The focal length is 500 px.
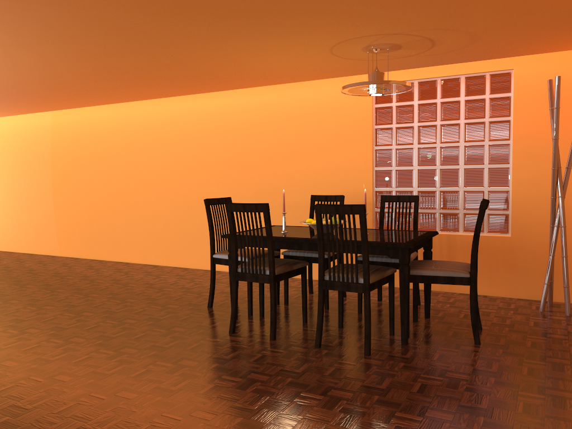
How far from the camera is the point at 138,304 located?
376 cm

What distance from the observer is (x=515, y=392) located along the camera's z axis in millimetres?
2143

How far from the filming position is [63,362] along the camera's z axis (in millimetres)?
2585

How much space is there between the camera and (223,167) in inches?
195

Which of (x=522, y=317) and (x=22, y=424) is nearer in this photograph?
(x=22, y=424)

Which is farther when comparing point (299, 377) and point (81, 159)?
point (81, 159)

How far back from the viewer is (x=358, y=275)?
267 cm

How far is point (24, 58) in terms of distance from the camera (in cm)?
310

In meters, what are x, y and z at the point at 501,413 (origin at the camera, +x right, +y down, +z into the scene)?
(0.85, 0.79, 1.96)

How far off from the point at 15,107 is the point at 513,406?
5234 mm

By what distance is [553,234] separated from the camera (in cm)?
337

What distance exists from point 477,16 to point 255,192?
278 centimetres

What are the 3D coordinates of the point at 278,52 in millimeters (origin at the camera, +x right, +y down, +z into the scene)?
(-47, -999, 3062)

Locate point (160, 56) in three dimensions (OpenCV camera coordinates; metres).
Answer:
(-0.79, -0.99, 3.11)

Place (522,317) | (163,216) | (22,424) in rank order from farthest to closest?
1. (163,216)
2. (522,317)
3. (22,424)

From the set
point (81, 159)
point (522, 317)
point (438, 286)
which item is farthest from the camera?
point (81, 159)

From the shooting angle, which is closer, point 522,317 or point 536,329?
point 536,329

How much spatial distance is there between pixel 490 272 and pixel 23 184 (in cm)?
571

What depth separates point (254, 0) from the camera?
215cm

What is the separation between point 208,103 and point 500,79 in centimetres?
270

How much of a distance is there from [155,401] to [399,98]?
304cm

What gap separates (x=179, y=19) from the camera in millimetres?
2387

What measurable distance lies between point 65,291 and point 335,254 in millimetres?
2362
